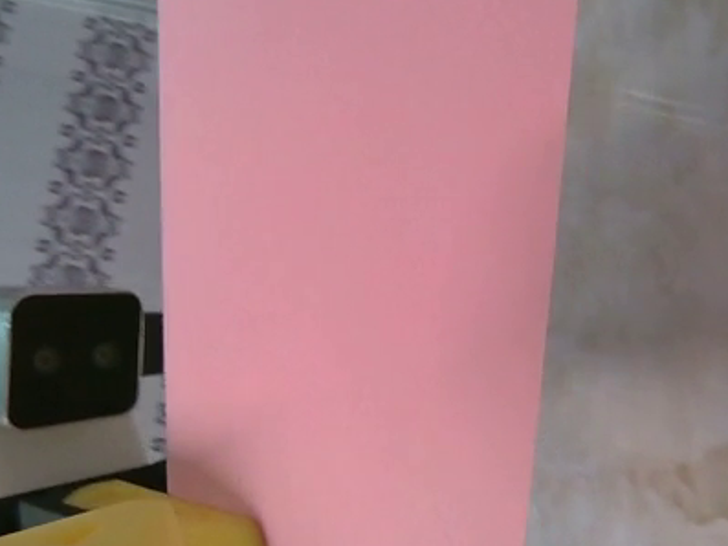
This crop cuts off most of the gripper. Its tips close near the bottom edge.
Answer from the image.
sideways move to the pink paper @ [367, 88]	left: 0.02 meters
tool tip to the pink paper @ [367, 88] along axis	0.06 meters
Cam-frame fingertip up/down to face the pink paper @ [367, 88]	up
